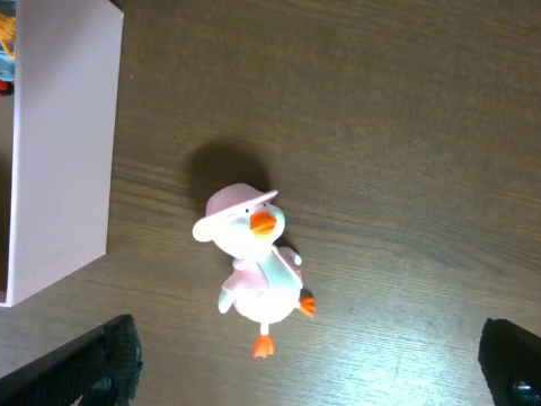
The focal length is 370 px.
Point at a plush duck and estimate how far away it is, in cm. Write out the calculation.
Location: (241, 223)
Opposite edges: (226, 187), (273, 323)
Size in the image = √((273 - 226)² + (323 - 187)²) = 144 px
Actual size ≈ 10.5 cm
Distance from the camera = focal length · actual size / size in the image = 370 · 10.5 / 144 = 27.0 cm
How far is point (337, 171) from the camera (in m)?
0.300
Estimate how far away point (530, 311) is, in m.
0.330
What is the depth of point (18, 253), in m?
0.188
